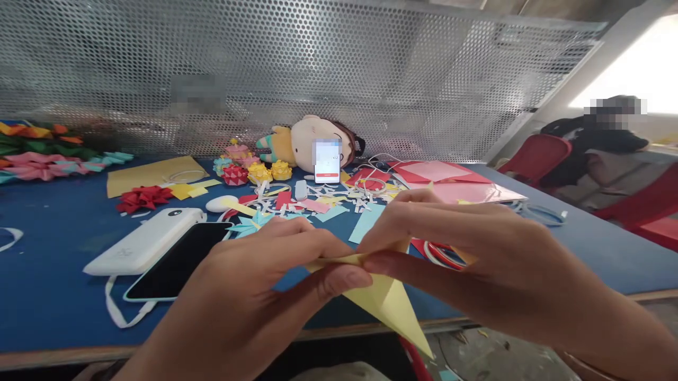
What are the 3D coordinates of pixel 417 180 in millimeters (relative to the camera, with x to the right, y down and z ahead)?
(250, -45, 522)

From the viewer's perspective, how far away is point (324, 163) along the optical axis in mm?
470

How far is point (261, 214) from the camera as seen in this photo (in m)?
0.35

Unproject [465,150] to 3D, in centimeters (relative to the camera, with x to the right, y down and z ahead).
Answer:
(51.8, -21.7, 66.9)

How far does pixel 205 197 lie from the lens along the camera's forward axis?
40.6 cm

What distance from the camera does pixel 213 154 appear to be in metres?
0.64

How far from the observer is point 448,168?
0.62 meters

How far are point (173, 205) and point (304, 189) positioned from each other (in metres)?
0.29

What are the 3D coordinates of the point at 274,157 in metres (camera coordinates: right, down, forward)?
(-0.203, -0.146, 0.540)

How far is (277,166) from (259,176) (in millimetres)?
63

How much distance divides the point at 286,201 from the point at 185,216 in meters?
0.19

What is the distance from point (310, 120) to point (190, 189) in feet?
1.30

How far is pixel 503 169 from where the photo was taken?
1.99m

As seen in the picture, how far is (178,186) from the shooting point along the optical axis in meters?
0.44

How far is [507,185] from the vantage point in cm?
53.8

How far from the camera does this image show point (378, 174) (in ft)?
1.77
